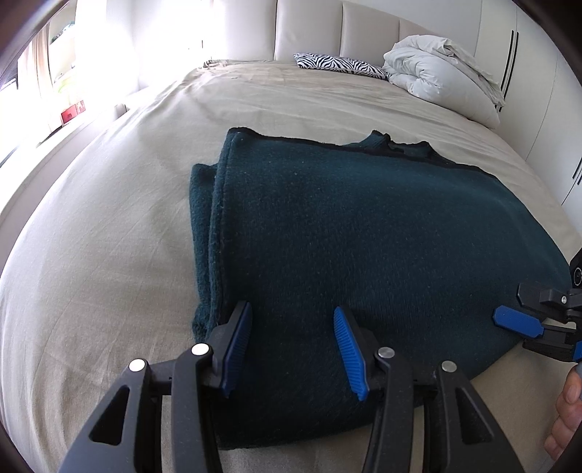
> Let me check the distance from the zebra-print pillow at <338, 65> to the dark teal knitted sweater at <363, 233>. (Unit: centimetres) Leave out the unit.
135.8
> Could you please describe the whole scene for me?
A dark garment lies partly folded on a bed with a pale cover. Black gripper fingers with blue tips reach in from the bottom, and a second gripper with part of a hand shows at the right edge. White bedding and a patterned item rest near the padded headboard.
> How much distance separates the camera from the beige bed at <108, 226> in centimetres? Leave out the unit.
14.0
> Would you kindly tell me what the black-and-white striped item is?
A zebra-patterned pillow or cloth
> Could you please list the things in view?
Bed, headboard, dark garment, white bedding, patterned item, small red object, grippers, part of a hand
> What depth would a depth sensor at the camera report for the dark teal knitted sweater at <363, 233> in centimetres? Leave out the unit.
14.8
